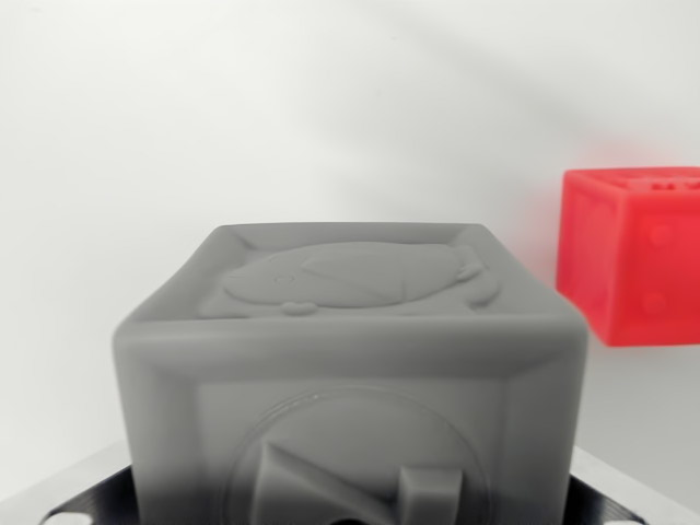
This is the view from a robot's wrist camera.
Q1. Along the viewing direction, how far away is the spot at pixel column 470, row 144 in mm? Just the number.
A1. 223

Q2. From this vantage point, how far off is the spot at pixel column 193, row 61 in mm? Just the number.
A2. 215

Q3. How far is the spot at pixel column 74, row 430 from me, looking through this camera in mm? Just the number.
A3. 259

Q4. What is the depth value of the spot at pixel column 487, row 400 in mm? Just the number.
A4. 71

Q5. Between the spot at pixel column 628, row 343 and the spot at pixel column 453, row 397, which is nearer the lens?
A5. spot at pixel column 453, row 397

